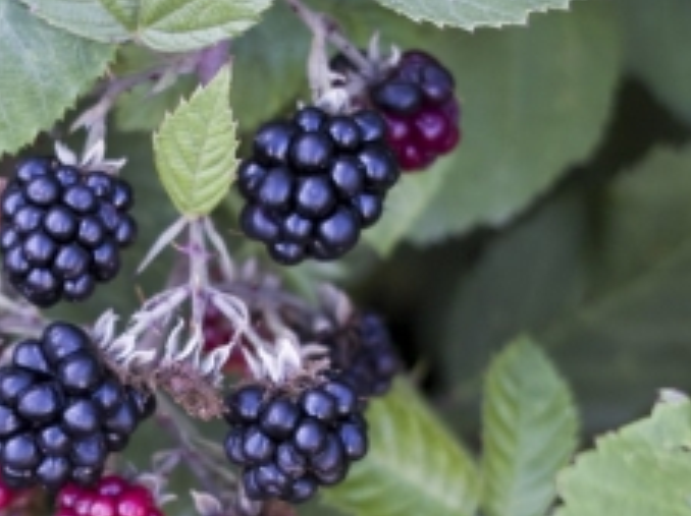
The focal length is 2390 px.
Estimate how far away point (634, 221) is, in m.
0.38
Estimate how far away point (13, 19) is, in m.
0.27
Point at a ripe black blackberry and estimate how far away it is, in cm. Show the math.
Pixel: (59, 410)
Endpoints: (1, 474), (105, 361)
Size in the image = sqrt((105 - 1)**2 + (474 - 361)**2) = 154 px
Real size ~ 1.7 cm
Depth = focal length * real size / size in the image = 2390 * 1.7 / 154 = 26.4 cm
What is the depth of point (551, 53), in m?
0.35
